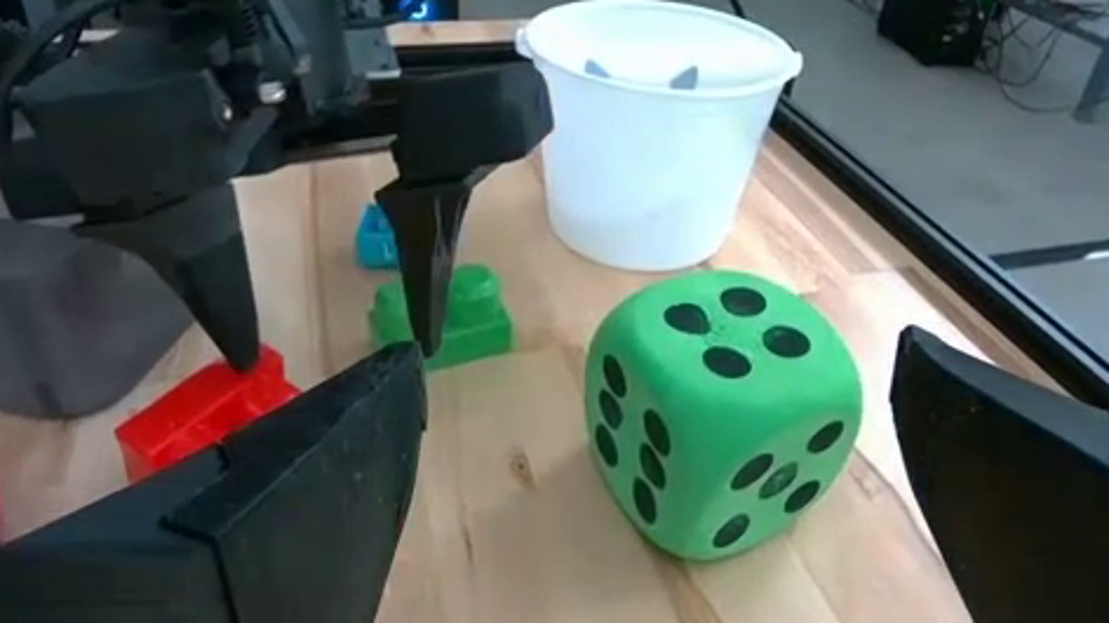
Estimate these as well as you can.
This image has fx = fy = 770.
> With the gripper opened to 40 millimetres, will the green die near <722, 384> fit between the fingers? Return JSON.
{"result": false}
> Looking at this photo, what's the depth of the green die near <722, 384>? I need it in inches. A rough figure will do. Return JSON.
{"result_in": 10}
